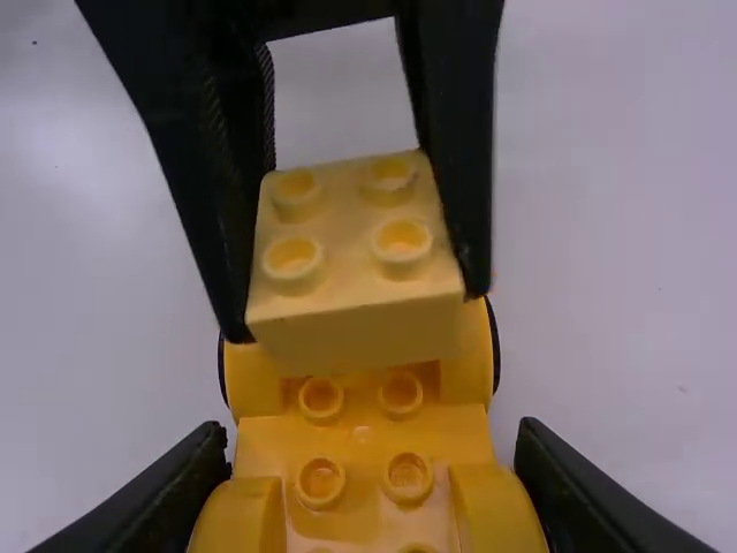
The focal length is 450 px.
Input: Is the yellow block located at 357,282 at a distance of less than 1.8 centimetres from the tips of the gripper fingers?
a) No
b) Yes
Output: a) No
